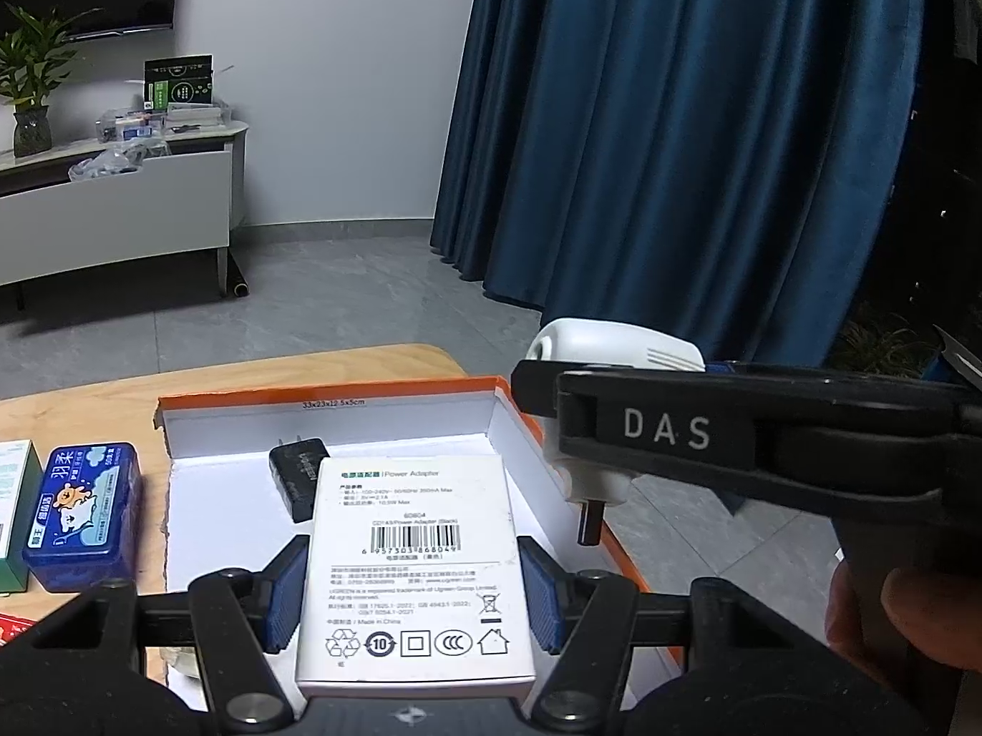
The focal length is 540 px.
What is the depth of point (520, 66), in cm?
123.2
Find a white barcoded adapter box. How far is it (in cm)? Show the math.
Location: (417, 574)
Endpoints: (307, 569), (521, 569)
Size in pixels = 521 − 307 = 214 px
Actual size ≈ 5.4 cm
Distance from the camera = focal length × actual size / size in pixels = 540 × 5.4 / 214 = 13.6 cm
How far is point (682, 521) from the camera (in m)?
0.920
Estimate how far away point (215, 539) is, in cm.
28.7
